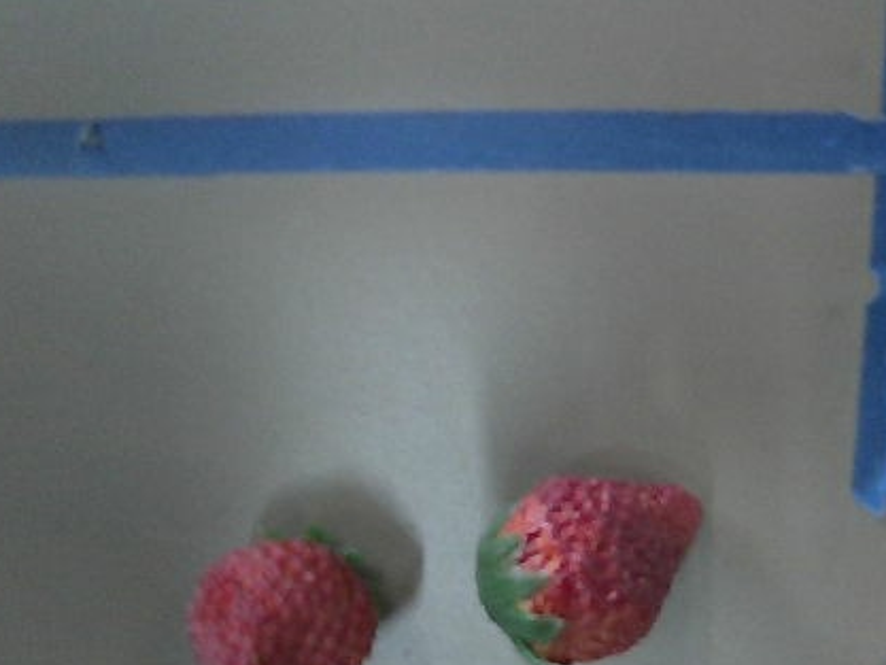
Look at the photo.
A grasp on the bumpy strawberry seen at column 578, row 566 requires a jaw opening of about 4 centimetres.
